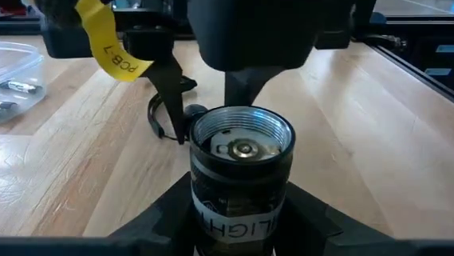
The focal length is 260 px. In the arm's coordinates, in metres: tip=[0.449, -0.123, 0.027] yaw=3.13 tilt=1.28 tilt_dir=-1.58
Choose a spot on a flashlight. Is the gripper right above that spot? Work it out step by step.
Flashlight: at (243, 137)
Where the gripper would land: (224, 253)
Gap right in the image ≈ 0.001 m
Gap up in the image ≈ -0.014 m, ignoring height (the point only appears above the landing spot because of the viewpoint)
Image right, in the arm's axes = (cos(yaw), sin(yaw)) = (cos(3.13), sin(3.13)) = (-1.000, 0.012)
Image up, in the arm's axes = (-sin(yaw), cos(yaw)) = (-0.012, -1.000)
Move = gap right * image right + gap up * image up = 0.001 * (-1.000, 0.012) + (-0.014) * (-0.012, -1.000) = (-0.001, 0.014) m
Goal = tip + move = (0.449, -0.123) + (-0.001, 0.014) = (0.448, -0.109) m
Distance to move = sqrt((-0.001)^2 + 0.014^2) = 0.014 m
Lined up (within 0.02 m)? 0.014 < 0.02, so yes
